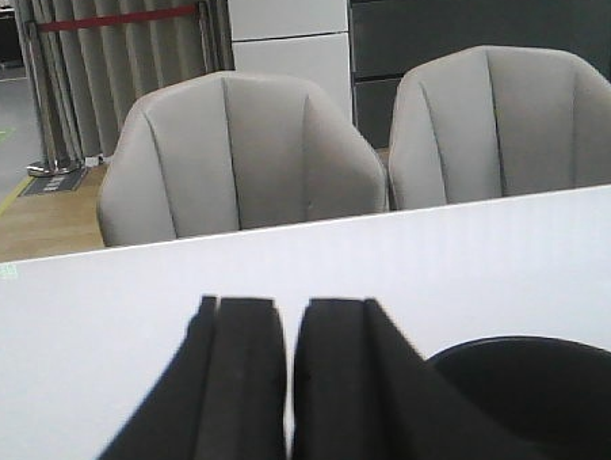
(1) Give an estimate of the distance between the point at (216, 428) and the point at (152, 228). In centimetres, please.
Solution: 107.1 centimetres
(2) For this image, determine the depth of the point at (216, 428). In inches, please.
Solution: 3.2 inches
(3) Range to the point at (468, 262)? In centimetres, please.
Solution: 79.1 centimetres
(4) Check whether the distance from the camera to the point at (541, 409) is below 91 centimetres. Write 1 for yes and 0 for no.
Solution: 1
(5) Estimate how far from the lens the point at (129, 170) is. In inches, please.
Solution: 43.1 inches
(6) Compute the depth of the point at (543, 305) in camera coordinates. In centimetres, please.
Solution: 69.0 centimetres
